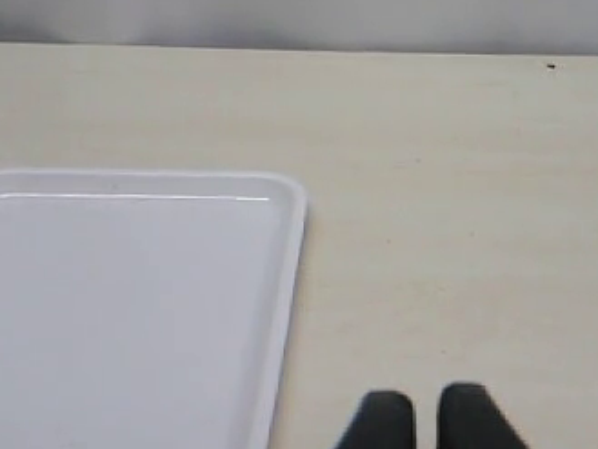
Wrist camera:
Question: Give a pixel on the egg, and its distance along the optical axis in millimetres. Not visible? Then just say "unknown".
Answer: unknown

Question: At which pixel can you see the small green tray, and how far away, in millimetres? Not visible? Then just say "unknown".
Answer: unknown

